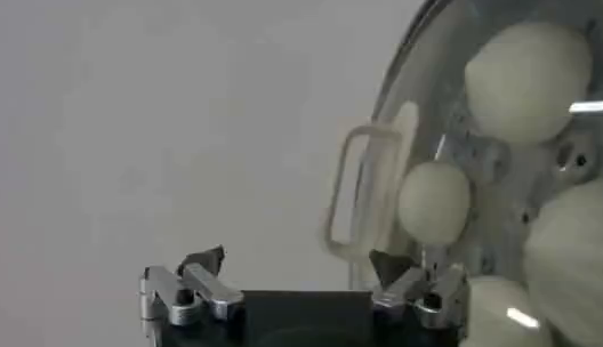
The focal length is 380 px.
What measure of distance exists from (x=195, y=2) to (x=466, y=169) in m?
0.44

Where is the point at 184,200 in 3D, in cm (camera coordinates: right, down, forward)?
(-18.4, 4.2, 58.3)

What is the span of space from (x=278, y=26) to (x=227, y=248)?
0.35 metres

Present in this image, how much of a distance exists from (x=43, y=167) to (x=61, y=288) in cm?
19.6

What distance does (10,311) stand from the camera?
57.8 centimetres

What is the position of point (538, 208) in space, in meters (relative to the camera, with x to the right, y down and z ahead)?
(0.147, 0.022, 0.243)

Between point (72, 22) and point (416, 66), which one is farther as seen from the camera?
point (72, 22)

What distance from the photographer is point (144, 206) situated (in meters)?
0.58

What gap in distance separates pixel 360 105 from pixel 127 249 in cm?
43.1

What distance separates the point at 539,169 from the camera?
0.812 ft

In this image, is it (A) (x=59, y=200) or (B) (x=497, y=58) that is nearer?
(B) (x=497, y=58)

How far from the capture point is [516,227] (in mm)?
259

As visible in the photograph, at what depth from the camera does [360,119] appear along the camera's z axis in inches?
23.30

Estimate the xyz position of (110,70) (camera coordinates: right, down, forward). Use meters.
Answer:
(-0.288, -0.156, 0.545)

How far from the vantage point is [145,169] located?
1.871 ft

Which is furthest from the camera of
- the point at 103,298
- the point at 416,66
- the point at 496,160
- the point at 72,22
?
the point at 103,298

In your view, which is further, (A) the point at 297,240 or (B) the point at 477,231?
(A) the point at 297,240

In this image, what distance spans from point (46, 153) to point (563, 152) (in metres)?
0.64

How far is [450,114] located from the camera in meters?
0.34

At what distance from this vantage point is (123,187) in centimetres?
57.1

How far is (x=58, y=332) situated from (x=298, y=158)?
1.572 feet

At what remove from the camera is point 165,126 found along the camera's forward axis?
56.4 centimetres

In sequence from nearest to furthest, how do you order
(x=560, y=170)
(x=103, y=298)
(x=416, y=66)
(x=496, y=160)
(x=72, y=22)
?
(x=560, y=170), (x=496, y=160), (x=416, y=66), (x=72, y=22), (x=103, y=298)
